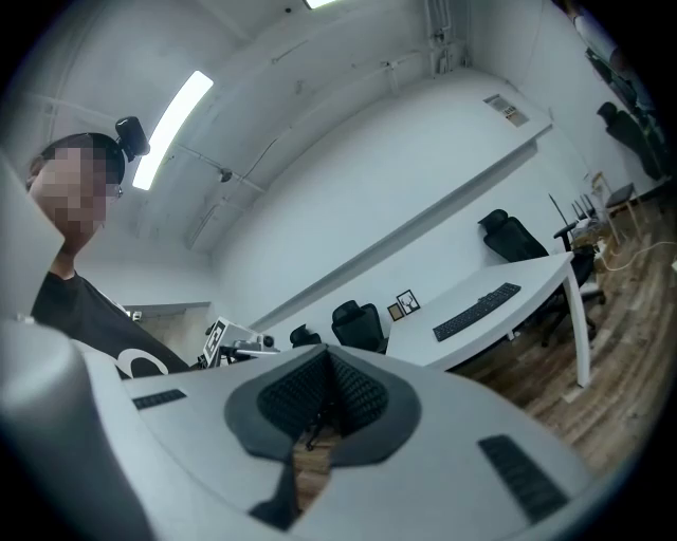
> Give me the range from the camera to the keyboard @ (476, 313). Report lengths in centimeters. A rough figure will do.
Somewhere near 54cm.
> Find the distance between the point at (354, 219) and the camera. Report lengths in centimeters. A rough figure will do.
Maybe 146cm.
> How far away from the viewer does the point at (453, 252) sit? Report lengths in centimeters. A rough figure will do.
It's 124cm away.
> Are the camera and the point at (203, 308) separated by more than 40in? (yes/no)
Yes
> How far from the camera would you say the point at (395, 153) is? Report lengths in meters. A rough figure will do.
Looks like 1.34m.
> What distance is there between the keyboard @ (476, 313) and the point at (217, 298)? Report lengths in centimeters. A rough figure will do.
It's about 290cm.
